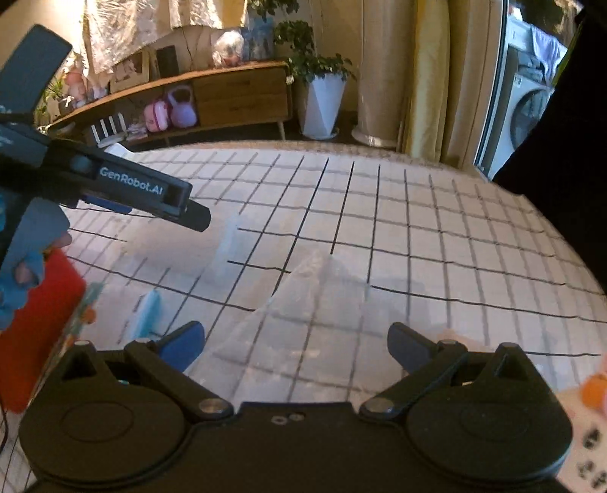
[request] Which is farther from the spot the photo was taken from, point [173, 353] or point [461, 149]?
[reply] point [461, 149]
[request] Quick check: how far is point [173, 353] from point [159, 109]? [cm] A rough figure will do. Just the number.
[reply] 173
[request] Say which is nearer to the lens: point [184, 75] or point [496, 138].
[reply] point [496, 138]
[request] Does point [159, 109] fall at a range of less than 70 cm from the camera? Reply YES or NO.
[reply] NO
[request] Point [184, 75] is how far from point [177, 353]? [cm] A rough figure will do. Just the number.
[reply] 175
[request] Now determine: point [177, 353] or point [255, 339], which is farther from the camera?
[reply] point [255, 339]
